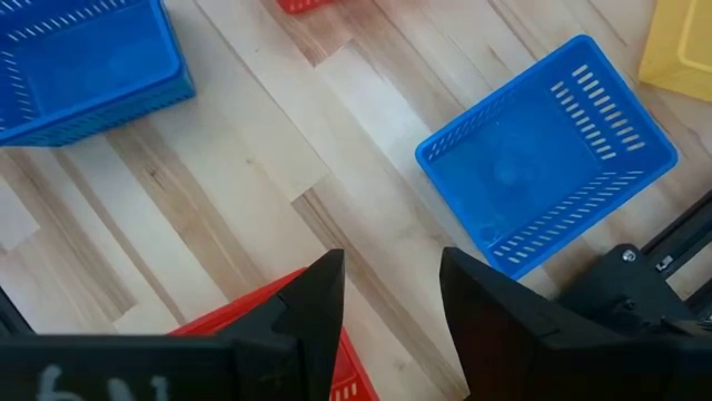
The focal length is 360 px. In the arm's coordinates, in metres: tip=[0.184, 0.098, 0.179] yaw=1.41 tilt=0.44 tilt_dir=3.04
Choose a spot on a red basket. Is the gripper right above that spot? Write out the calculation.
Red basket: pixel (352, 378)
Going straight down, the gripper lands at: (380, 241)
Error right in the image ≈ -0.024 m
Error up in the image ≈ -0.111 m
Image right, in the arm's axes = (cos(yaw), sin(yaw)) = (cos(1.41), sin(1.41)) = (0.160, 0.987)
Image up, in the arm's axes = (-sin(yaw), cos(yaw)) = (-0.987, 0.160)
Move = error right × image right + error up × image up = -0.024 × (0.160, 0.987) + (-0.111) × (-0.987, 0.160) = (0.106, -0.041) m
New position = tip + move = (0.184, 0.098) + (0.106, -0.041) = (0.290, 0.057) m
Distance to move = √(0.106² + (-0.041)²) = 0.114 m
Lined up (within 0.02 m)? 0.114 ≥ 0.02, so no
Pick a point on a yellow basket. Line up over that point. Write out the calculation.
Yellow basket: pixel (675, 67)
Going straight down, the gripper lands at: (380, 241)
Error right in the image ≈ 0.220 m
Error up in the image ≈ 0.133 m
Image right, in the arm's axes = (cos(yaw), sin(yaw)) = (cos(1.41), sin(1.41)) = (0.160, 0.987)
Image up, in the arm's axes = (-sin(yaw), cos(yaw)) = (-0.987, 0.160)
Move = error right × image right + error up × image up = 0.220 × (0.160, 0.987) + 0.133 × (-0.987, 0.160) = (-0.096, 0.238) m
New position = tip + move = (0.184, 0.098) + (-0.096, 0.238) = (0.088, 0.336) m
Distance to move = √((-0.096)² + 0.238²) = 0.257 m
Lined up before moving (within 0.02 m)? 0.257 ≥ 0.02, so no
